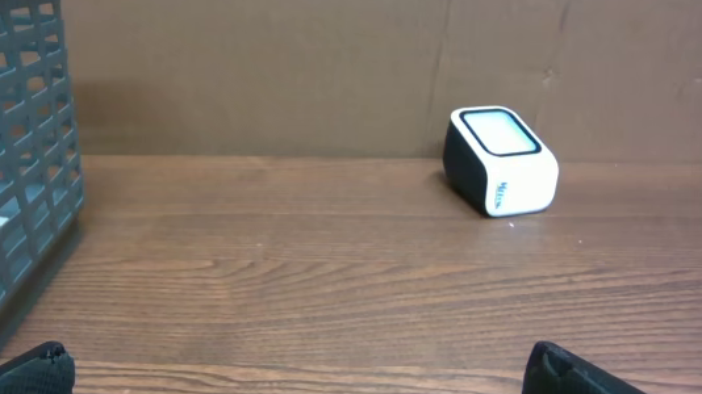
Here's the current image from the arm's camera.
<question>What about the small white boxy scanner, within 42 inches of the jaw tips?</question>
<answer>Yes.</answer>
